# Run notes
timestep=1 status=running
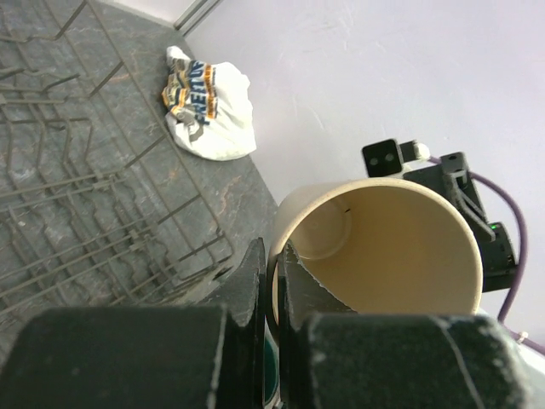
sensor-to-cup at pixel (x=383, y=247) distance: 7.6 inches
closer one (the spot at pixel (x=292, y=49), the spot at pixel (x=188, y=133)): the spot at pixel (x=188, y=133)
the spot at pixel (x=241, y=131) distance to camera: 24.7 inches
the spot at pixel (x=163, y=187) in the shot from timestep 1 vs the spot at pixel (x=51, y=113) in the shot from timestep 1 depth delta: 3.8 inches
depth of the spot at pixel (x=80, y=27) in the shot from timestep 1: 19.6 inches
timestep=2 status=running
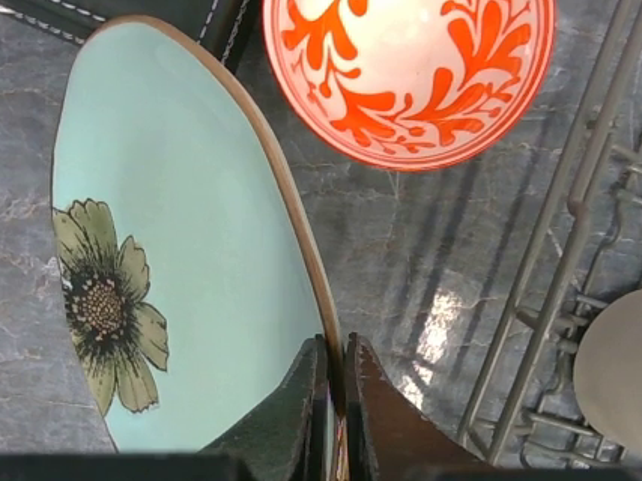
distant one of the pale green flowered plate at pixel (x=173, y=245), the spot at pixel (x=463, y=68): the spot at pixel (x=463, y=68)
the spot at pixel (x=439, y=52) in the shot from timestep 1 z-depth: 24.3 inches
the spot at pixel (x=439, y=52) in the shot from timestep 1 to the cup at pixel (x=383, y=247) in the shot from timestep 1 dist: 22.8 inches
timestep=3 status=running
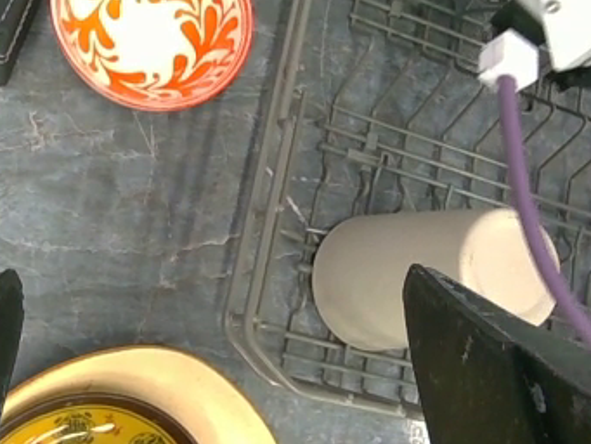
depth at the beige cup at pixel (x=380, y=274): 14.9 inches
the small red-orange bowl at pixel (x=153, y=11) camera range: 16.1 inches
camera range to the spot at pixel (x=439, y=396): 5.1 inches
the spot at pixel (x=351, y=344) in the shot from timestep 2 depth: 5.2 inches
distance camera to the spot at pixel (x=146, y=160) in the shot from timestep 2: 7.6 inches
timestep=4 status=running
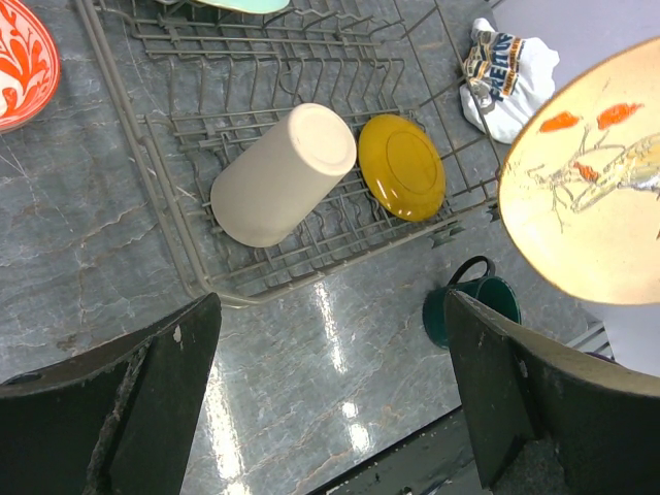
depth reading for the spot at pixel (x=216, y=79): 16.5 inches
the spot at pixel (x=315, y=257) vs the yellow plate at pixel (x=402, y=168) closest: the spot at pixel (x=315, y=257)
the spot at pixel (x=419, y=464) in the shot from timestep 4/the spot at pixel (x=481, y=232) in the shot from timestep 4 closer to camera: the spot at pixel (x=419, y=464) in the shot from timestep 4
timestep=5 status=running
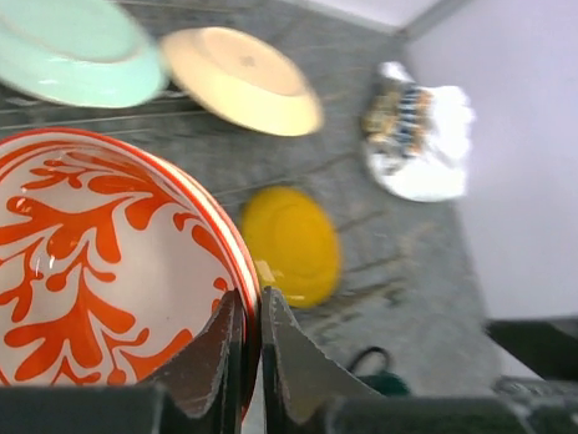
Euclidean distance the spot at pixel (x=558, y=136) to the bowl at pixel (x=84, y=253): 32.7 inches
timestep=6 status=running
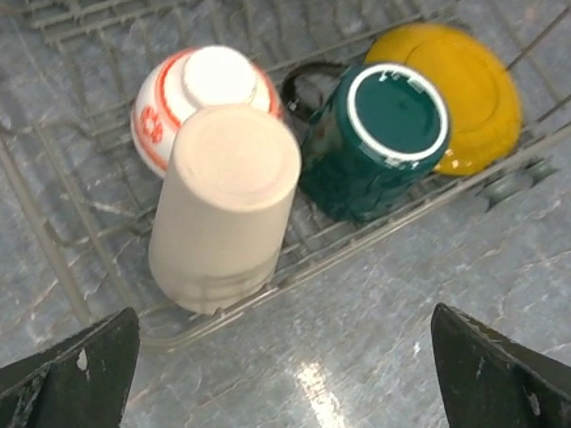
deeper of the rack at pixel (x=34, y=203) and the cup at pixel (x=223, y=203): the rack
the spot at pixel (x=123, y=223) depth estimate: 14.6 inches
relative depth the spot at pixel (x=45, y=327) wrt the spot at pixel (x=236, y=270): 2.0 inches
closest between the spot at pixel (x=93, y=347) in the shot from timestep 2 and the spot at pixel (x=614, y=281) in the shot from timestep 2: the spot at pixel (x=93, y=347) in the shot from timestep 2
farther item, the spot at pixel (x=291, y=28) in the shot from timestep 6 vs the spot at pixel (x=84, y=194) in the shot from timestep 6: the spot at pixel (x=291, y=28) in the shot from timestep 6
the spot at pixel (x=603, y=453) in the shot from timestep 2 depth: 12.4 inches
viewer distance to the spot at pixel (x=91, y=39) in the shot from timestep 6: 16.3 inches
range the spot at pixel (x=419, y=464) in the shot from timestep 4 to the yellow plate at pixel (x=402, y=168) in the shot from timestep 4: 13.8 inches
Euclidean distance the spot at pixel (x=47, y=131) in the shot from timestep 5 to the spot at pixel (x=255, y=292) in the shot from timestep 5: 3.0 inches
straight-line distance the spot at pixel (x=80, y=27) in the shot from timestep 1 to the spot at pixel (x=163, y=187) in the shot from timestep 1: 10.8 inches
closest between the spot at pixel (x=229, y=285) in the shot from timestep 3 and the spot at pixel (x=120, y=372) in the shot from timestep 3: the spot at pixel (x=120, y=372) in the shot from timestep 3
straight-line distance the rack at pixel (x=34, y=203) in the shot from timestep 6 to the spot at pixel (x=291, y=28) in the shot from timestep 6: 10.3 inches
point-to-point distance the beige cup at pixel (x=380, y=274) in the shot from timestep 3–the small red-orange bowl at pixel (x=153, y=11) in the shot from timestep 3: 8.3 inches
